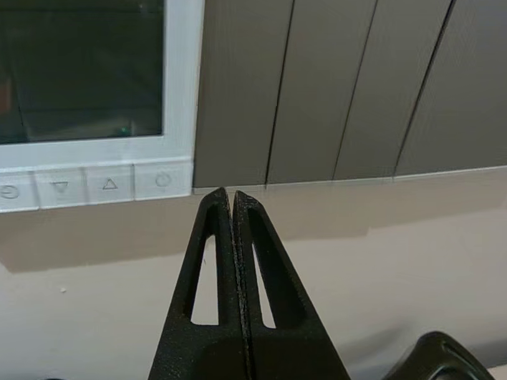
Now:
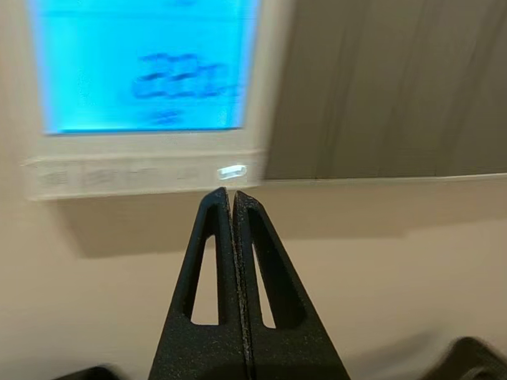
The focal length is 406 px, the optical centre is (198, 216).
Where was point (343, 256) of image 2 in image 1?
[298, 258]
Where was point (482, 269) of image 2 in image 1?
[446, 265]
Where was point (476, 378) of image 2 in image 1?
[442, 374]
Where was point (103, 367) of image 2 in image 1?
[58, 379]
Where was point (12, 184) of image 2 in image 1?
out of view
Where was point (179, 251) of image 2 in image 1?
[120, 260]
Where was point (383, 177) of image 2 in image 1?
[328, 179]
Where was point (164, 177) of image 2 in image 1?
[84, 189]
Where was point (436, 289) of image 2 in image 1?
[400, 286]
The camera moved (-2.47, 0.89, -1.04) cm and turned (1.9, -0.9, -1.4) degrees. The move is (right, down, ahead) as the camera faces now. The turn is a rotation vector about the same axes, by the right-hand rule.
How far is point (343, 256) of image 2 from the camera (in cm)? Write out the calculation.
In image 1: (298, 258)
Lens distortion: small
Without the rotation = (298, 258) rotated by (-1.9, 0.9, 1.4) degrees = (304, 274)
Parallax in x = 304 - 343 = -39 px
Pixels from centre = 304 - 198 = 106 px
Depth = (focal length × move right - pixels from centre × move ahead) / parallax = (406 × (-2.47) - 106 × (-1.04)) / (-39) = (-1002.82 - (-110.24)) / (-39) = -892.58 / (-39) = 22.9 cm
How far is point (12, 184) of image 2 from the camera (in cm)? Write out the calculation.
In image 1: out of view, so can't triangulate
Depth by eye ≈ 16.0 cm
